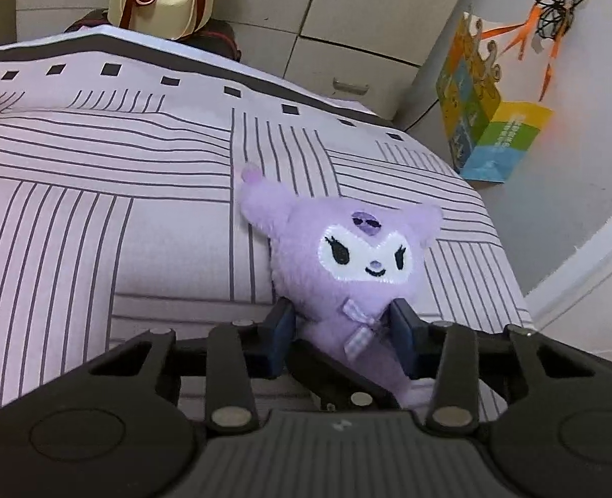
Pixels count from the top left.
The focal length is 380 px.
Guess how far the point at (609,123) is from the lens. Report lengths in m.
About 0.395 meters
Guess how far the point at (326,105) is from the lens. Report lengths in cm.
About 35.7 centimeters
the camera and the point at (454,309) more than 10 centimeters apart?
Yep
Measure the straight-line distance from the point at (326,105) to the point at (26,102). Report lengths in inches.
About 11.0 inches
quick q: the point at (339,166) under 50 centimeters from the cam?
Yep
